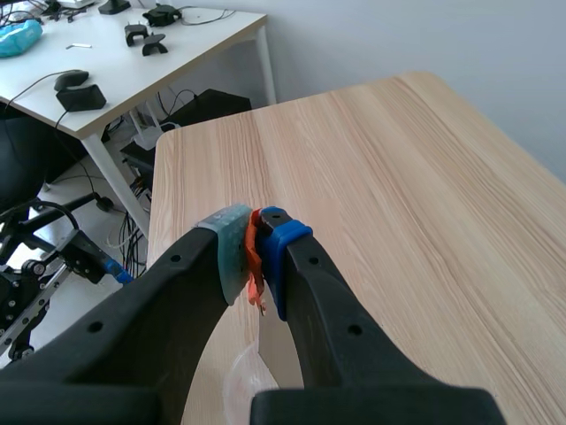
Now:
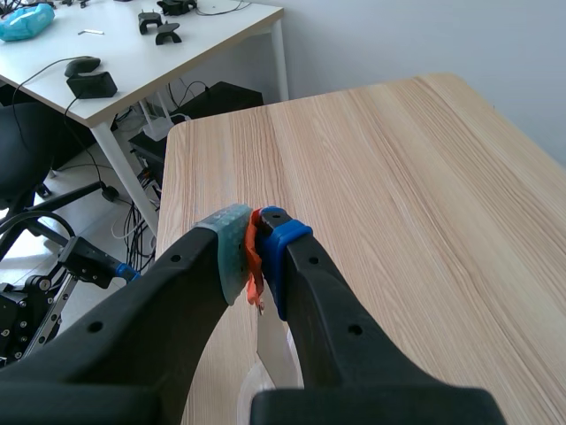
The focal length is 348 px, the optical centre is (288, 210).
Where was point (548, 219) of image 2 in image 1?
[519, 206]
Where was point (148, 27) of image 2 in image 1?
[134, 38]
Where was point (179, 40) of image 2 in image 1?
[165, 50]
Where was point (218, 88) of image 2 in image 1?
[207, 95]
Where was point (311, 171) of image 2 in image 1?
[295, 171]
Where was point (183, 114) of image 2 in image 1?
[173, 123]
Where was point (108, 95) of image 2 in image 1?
[97, 107]
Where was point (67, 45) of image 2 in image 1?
[56, 60]
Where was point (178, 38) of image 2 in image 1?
[164, 48]
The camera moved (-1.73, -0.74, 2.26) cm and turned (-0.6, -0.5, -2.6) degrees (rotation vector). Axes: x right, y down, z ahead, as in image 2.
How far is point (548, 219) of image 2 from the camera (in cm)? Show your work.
Match in image 1: (519, 206)
Lens distortion: small
With the camera's turn undone = (519, 206) rotated by (0.6, 0.5, 2.6) degrees = (523, 213)
Shift in x = 523 - 548 = -25 px
Pixels from centre = 523 - 288 = 235 px
Depth = (focal length * move right - pixels from centre * move ahead) / shift = (348 * (-1.73) - 235 * 2.26) / (-25) = (-602.04 - 531.1) / (-25) = -1133.14 / (-25) = 45.3 cm
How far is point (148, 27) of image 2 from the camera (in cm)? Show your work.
Match in image 1: (134, 38)
Lens distortion: small
With the camera's turn undone = (134, 38) rotated by (0.6, 0.5, 2.6) degrees = (145, 27)
Shift in x = 145 - 148 = -3 px, too small to triangulate
Depth by eye ~ 108.0 cm
